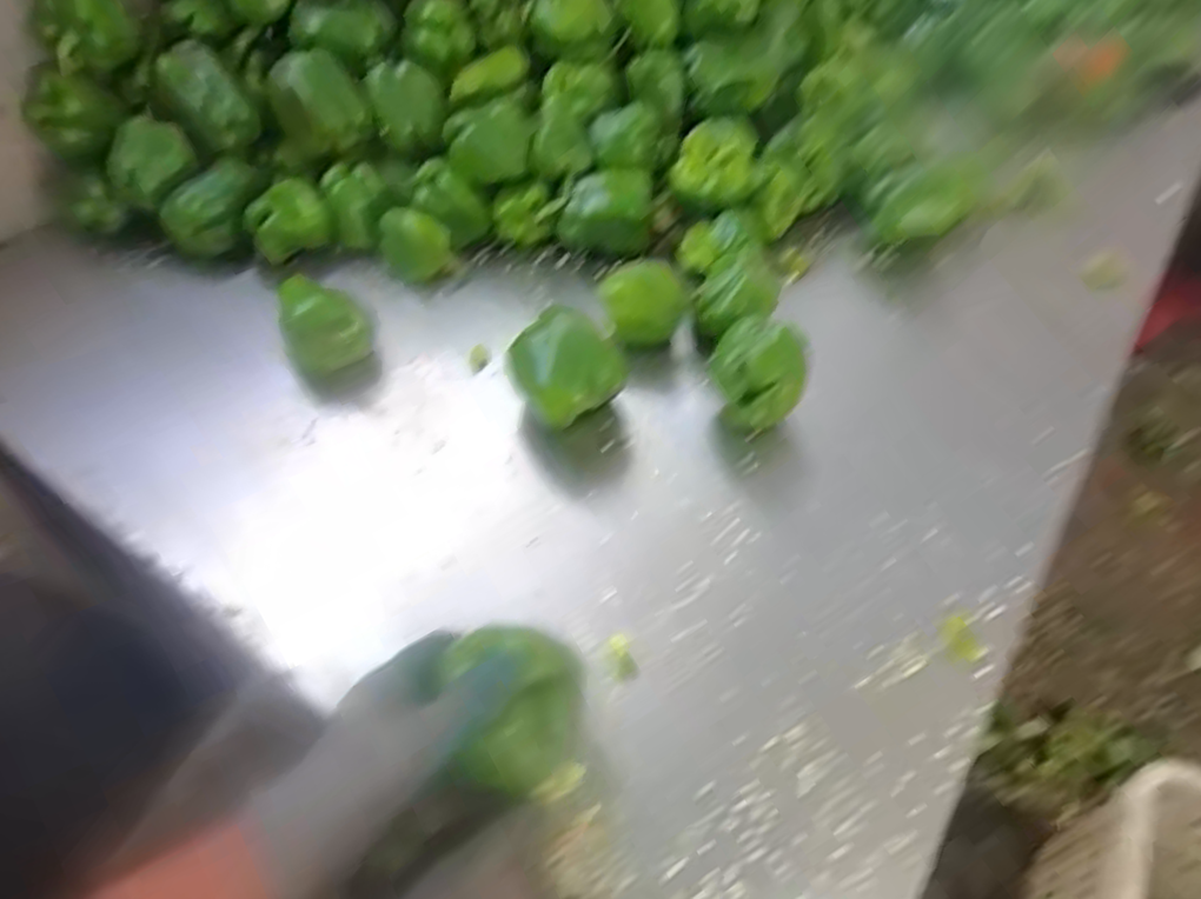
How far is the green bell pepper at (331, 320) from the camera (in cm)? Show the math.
Edges: (312, 280), (312, 379)
True size: about 9.8 cm
Size in pixels = 379 - 280 = 99 px
Focal length: about 770 px
Distance from the camera = focal length * true size / size in pixels = 770 * 9.8 / 99 = 76.2 cm
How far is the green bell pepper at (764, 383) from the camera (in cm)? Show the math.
Edges: (757, 316), (757, 435)
True size: about 11.2 cm
Size in pixels = 435 - 316 = 119 px
Distance from the camera = focal length * true size / size in pixels = 770 * 11.2 / 119 = 72.5 cm
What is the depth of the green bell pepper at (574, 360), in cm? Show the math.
Edges: (539, 315), (600, 407)
True size: about 10.3 cm
Size in pixels = sqrt((600 - 539)^2 + (407 - 315)^2) = 110 px
Distance from the camera = focal length * true size / size in pixels = 770 * 10.3 / 110 = 72.1 cm
